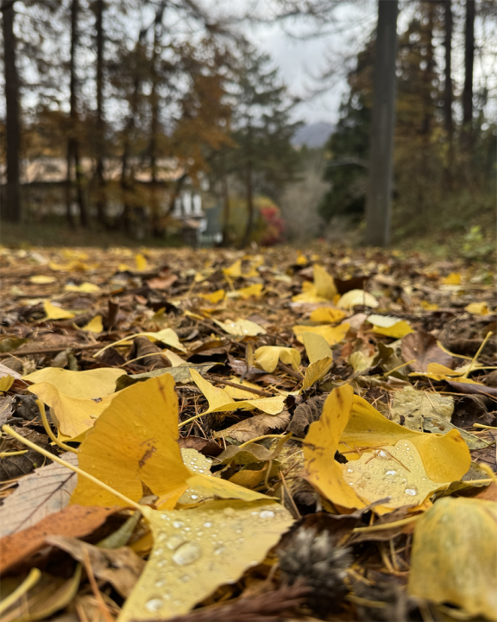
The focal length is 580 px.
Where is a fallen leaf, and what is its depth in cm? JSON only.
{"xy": [104, 561], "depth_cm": 16.8}
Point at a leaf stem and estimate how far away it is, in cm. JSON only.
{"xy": [477, 354], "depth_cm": 32.5}
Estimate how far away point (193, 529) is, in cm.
17.6
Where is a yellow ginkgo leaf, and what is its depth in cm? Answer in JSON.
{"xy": [143, 452], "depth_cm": 19.3}
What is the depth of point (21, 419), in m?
0.255
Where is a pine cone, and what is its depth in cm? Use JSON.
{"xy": [317, 568], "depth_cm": 16.1}
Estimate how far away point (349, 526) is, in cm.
18.5
